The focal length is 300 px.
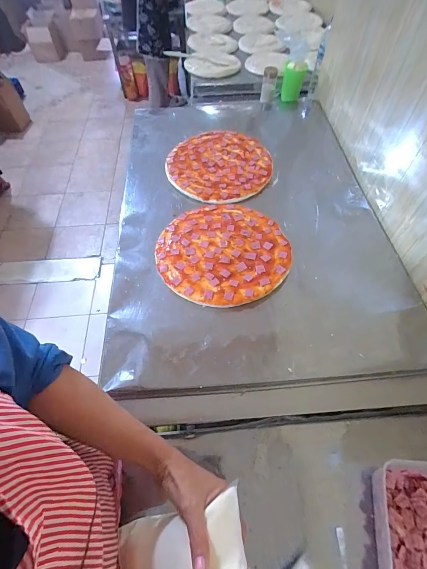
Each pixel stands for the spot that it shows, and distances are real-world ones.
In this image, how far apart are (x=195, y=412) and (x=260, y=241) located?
1.221 feet

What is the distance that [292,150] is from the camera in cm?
105.4

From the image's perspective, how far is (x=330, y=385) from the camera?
516mm

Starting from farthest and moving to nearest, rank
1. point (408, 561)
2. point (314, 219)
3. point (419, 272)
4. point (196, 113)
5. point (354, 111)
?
1. point (196, 113)
2. point (354, 111)
3. point (314, 219)
4. point (419, 272)
5. point (408, 561)

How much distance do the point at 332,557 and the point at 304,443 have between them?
144mm

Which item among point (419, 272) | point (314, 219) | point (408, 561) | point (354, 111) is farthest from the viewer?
point (354, 111)

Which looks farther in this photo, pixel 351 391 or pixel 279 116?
pixel 279 116

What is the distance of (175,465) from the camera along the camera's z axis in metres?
0.367

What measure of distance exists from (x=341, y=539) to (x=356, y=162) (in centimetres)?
81.0

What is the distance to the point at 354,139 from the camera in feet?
2.597

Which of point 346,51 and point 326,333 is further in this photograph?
point 346,51

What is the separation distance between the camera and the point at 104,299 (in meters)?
1.522

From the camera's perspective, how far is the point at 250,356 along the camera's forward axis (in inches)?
20.19

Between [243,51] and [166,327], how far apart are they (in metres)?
1.299

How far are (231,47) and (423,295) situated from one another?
1254 mm

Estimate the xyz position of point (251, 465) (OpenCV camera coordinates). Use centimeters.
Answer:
(6.2, 29.7, 48.7)

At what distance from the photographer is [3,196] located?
6.745 ft

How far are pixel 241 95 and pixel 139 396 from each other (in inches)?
42.65

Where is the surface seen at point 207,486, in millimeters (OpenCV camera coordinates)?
(-7, 244, 359)

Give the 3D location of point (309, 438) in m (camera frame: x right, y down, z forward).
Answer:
(0.161, 0.257, 0.498)

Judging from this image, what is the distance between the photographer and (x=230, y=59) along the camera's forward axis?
1124 mm

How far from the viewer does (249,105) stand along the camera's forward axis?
109.1 cm

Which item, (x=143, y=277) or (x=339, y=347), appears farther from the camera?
(x=143, y=277)
